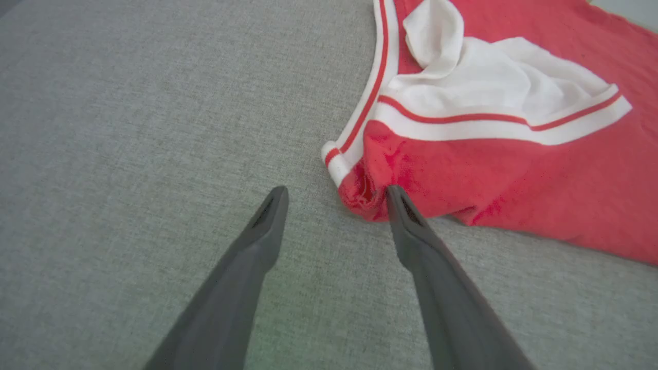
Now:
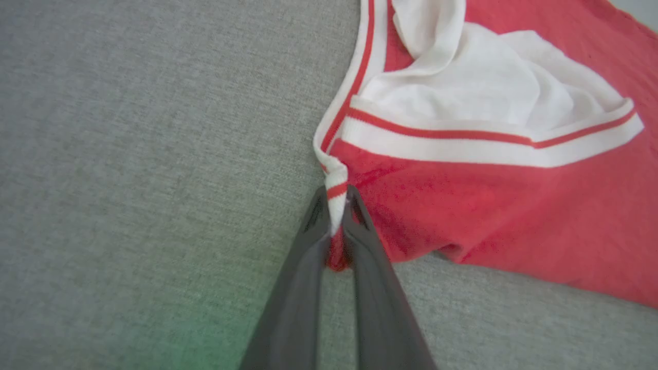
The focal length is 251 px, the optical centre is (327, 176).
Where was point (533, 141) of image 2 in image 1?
[530, 124]
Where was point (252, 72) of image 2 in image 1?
[295, 85]
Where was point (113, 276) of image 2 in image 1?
[197, 233]
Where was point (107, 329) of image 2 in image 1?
[192, 272]
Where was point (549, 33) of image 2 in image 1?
[543, 40]
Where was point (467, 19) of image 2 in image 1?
[465, 34]
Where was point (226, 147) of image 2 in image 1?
[278, 139]
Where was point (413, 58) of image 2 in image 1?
[422, 68]
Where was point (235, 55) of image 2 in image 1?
[281, 73]
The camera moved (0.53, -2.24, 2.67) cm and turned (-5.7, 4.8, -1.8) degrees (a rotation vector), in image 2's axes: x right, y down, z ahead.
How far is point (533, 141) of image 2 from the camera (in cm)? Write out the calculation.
Same point in image 1: (530, 124)
Lens distortion: small
Without the rotation = (530, 124) rotated by (5.7, -4.8, 1.8) degrees = (503, 107)
Disparity in y = 107 − 141 = -34 px
Pixels from centre = 107 − 176 = -69 px
Depth = (focal length × move down − pixels from centre × move ahead) ÷ disparity = (251 × (-2.24) − (-69) × 2.67) ÷ (-34) = (-562.24 − (-184.23)) ÷ (-34) = -378.01 ÷ (-34) = 11.1 cm
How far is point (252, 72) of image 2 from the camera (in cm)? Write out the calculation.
Same point in image 1: (295, 85)
Lens distortion: small
Without the rotation = (295, 85) rotated by (5.7, -4.8, 1.8) degrees = (275, 53)
Disparity in x = 275 − 252 = 23 px
Pixels from centre = 275 − 327 = -52 px
Depth = (focal length × move right − pixels from centre × move ahead) ÷ disparity = (251 × 0.53 − (-52) × 2.67) ÷ 23 = (133.03 − (-138.84)) ÷ 23 = 271.87 ÷ 23 = 11.8 cm
